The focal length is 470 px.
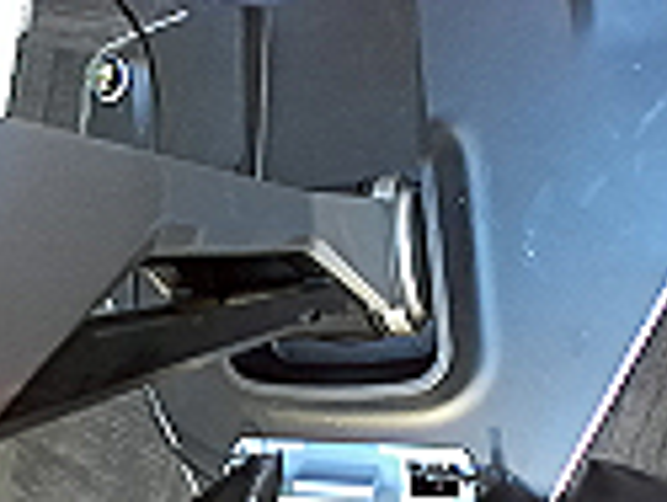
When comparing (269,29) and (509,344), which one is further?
(269,29)

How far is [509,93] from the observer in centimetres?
38.2

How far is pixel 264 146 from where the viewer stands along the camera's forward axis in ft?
1.625

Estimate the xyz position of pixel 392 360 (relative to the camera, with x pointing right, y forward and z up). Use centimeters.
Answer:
(5.1, 40.3, -9.5)

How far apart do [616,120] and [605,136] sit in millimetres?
14

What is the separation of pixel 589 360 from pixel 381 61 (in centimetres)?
31.7

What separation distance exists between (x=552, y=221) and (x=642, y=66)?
133 mm

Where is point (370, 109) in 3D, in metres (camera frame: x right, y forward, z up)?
(0.036, 0.447, 0.136)

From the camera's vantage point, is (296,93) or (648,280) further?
(296,93)

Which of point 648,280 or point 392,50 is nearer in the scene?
point 648,280

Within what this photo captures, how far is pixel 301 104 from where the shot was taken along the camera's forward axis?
48.1cm

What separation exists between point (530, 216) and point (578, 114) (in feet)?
0.285

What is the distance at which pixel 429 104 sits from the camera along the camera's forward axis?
1.337ft

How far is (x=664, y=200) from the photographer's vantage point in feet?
1.084

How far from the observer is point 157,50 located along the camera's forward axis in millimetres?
540

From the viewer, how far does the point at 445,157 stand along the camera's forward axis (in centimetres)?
39.8

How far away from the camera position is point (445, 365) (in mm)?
373

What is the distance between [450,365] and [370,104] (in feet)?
0.829

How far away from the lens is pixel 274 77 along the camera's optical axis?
0.497 meters

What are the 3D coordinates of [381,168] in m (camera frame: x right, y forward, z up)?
(0.046, 0.440, 0.078)

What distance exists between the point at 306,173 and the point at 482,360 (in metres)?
0.246
